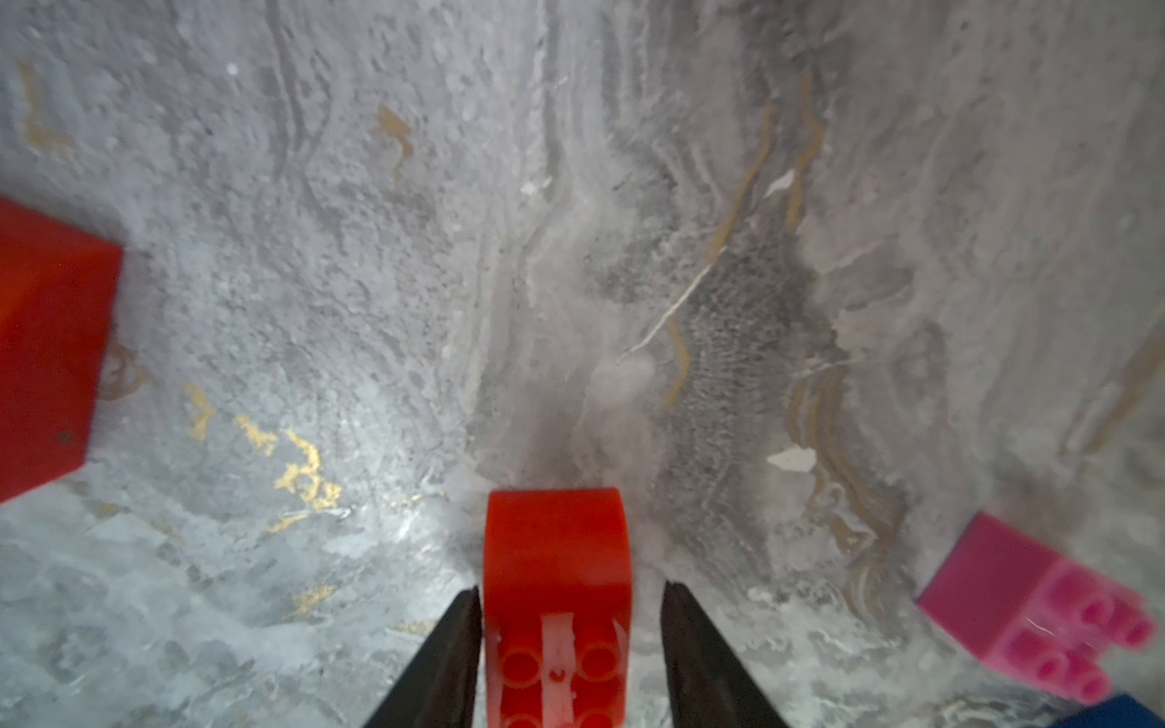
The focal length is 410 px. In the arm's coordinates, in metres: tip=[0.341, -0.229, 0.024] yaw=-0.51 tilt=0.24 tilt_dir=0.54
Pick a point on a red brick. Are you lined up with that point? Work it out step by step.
Red brick: pixel (557, 591)
Going straight down, the gripper lands at: (572, 603)
Gap right in the image ~ -0.004 m
Gap up in the image ~ 0.014 m
Image right, in the arm's axes = (cos(yaw), sin(yaw)) = (cos(-0.51), sin(-0.51)) = (0.873, -0.488)
Image up, in the arm's axes = (-sin(yaw), cos(yaw)) = (0.488, 0.873)
Move = gap right * image right + gap up * image up = -0.004 * (0.873, -0.488) + 0.014 * (0.488, 0.873) = (0.003, 0.014) m
Goal = tip + move = (0.341, -0.229) + (0.003, 0.014) = (0.344, -0.215) m
Distance to move = sqrt(0.003**2 + 0.014**2) = 0.014 m
Lined up (within 0.02 m)? 0.014 < 0.02, so yes
